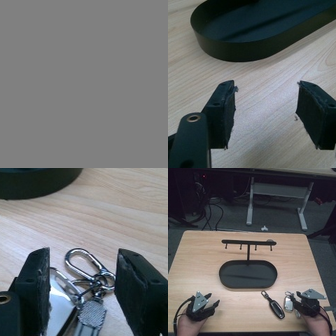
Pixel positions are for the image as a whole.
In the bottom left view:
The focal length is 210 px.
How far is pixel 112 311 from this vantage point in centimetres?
14.5

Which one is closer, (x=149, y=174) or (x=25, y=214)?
(x=25, y=214)

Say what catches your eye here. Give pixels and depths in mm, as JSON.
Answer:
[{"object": "small carabiner", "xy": [89, 273], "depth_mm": 160}]

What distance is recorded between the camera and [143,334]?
0.08 meters

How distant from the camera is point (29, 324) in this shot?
0.07 metres

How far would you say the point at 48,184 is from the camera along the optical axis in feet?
0.63

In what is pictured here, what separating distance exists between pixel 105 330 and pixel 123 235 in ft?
0.28

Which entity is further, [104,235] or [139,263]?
[104,235]

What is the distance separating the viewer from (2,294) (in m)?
0.07

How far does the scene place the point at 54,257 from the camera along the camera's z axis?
164mm

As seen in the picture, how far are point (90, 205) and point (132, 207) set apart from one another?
0.04m

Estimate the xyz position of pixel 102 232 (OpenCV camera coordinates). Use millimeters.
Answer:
(16, -17, 185)

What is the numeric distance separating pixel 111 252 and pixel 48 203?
76 mm

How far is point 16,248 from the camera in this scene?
164 millimetres

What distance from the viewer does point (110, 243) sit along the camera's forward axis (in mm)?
179

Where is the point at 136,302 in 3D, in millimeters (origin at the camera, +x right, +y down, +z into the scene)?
(20, 19, 81)

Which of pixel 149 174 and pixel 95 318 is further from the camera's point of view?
pixel 149 174

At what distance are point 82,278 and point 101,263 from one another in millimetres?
21
